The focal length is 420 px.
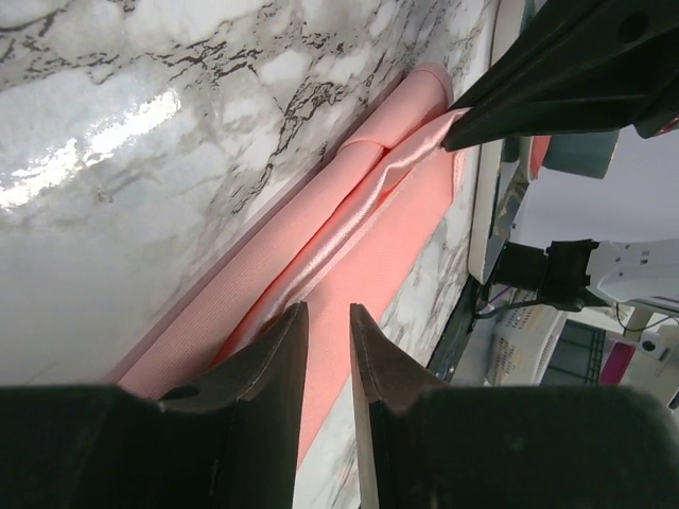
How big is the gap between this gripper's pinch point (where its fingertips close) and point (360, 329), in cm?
3.8

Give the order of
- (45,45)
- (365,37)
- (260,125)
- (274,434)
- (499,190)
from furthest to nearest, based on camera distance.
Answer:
(499,190) → (365,37) → (260,125) → (274,434) → (45,45)

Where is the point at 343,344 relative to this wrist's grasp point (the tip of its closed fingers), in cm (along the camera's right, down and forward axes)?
(0.7, 1.9, 3.4)

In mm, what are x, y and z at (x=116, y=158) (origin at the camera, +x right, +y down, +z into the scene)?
(-47, -21, 85)

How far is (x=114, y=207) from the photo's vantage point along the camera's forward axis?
88 millimetres

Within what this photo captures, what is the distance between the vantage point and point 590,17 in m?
0.138

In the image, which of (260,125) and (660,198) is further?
(660,198)

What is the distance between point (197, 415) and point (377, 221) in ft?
0.480

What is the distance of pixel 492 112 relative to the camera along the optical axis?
0.171m

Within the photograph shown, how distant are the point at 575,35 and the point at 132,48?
0.464 ft

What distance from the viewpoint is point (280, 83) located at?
12.3cm

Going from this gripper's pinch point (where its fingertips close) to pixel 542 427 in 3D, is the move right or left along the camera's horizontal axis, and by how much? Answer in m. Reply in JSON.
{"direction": "right", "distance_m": 0.021}

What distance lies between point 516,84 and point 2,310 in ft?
0.572

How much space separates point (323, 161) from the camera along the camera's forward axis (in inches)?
6.07

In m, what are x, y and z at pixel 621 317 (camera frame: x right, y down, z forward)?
(0.642, 0.134, 0.947)

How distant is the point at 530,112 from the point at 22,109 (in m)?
0.178

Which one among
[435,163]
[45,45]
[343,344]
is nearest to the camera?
[45,45]

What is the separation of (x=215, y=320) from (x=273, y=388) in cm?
3.6

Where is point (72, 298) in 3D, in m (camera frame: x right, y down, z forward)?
(-0.056, 0.008, 0.085)

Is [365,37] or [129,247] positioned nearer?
[129,247]

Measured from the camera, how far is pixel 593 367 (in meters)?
2.545

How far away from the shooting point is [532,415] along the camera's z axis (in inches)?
1.24

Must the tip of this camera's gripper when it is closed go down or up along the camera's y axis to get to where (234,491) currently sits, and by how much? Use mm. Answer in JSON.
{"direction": "down", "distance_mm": 19}

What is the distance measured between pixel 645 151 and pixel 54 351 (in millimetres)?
845

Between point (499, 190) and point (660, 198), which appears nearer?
point (499, 190)

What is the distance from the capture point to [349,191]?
155 millimetres

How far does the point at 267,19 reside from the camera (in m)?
0.112
